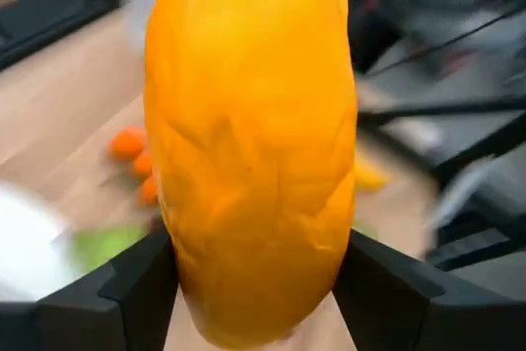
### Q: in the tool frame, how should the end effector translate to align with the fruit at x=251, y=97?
Left by 0.4 cm, up by 4.9 cm.

